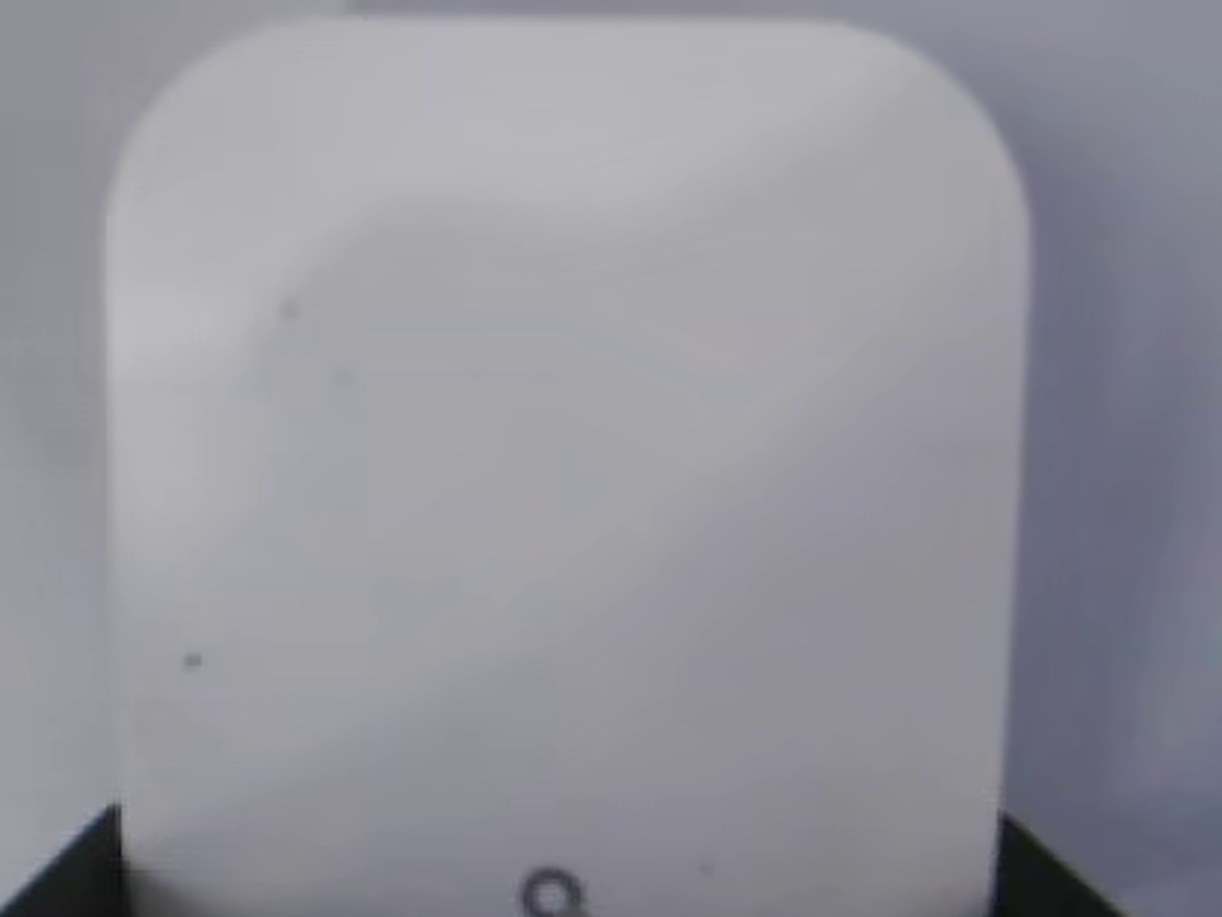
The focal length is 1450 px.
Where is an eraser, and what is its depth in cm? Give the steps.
Location: (557, 525)
Endpoints: (122, 684), (1007, 684)
Apparent size = 1007 − 122 = 885 px
Physical size ≈ 6.1 cm
Distance from the camera = focal length × physical size ÷ apparent size = 1450 × 6.1 ÷ 885 = 10.0 cm
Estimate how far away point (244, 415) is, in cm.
9.8
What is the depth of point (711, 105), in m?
0.095
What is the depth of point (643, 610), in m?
0.099
